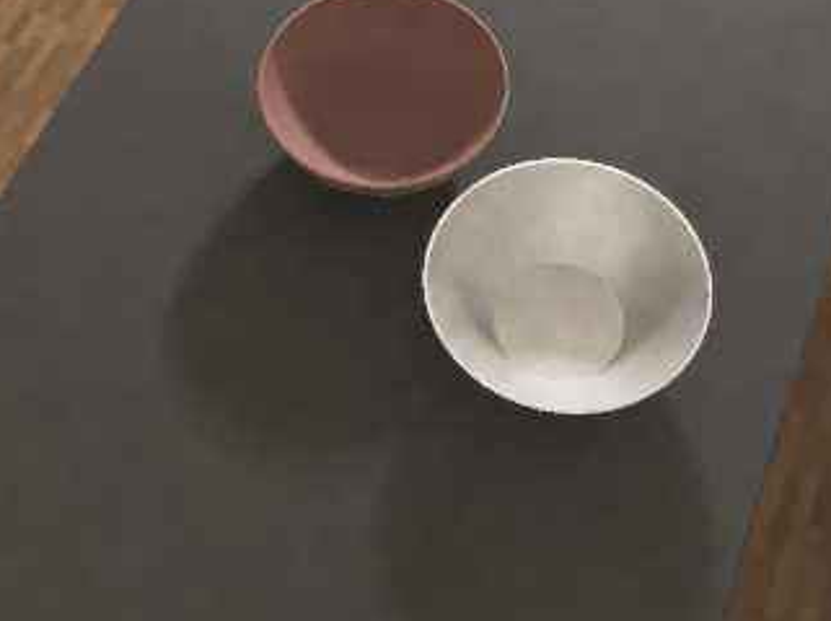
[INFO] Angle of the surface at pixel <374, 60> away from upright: 42°
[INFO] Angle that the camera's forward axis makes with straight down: 27°
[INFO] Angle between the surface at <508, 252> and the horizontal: 47°
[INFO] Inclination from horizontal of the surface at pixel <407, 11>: 65°
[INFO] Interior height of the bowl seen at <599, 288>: 53 millimeters
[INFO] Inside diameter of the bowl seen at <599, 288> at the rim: 163 millimeters
